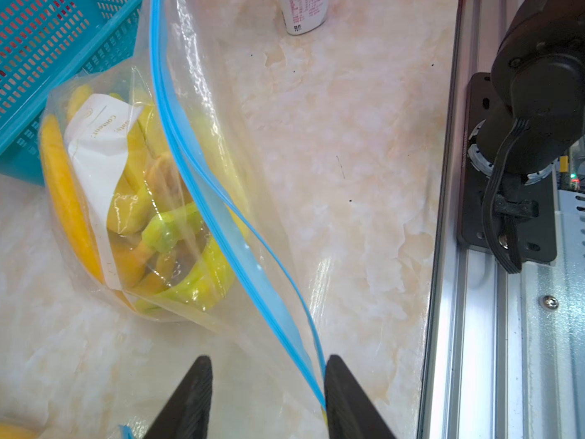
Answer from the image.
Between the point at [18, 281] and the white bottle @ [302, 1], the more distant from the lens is the white bottle @ [302, 1].
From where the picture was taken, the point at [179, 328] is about 0.260 metres away.
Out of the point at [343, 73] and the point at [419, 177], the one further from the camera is the point at [343, 73].
